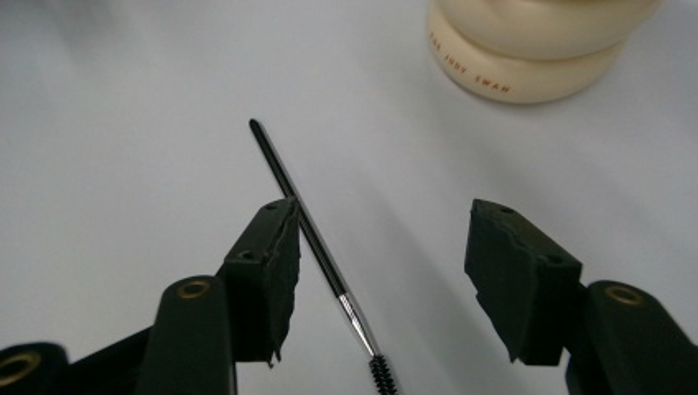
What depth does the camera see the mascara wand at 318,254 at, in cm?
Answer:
17.9 cm.
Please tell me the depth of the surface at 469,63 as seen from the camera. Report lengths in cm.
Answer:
17.9 cm.
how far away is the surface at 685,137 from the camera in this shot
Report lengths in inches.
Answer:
7.0 in.
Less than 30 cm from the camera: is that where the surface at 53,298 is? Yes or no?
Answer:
Yes.
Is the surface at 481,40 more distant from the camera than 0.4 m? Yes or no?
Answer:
No.
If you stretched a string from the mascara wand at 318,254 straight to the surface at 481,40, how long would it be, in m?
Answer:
0.127 m.
